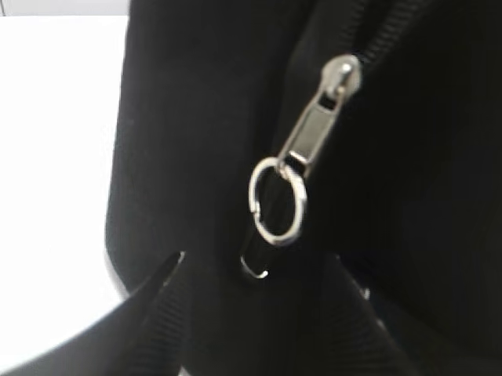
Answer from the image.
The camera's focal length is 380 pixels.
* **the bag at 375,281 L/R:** right
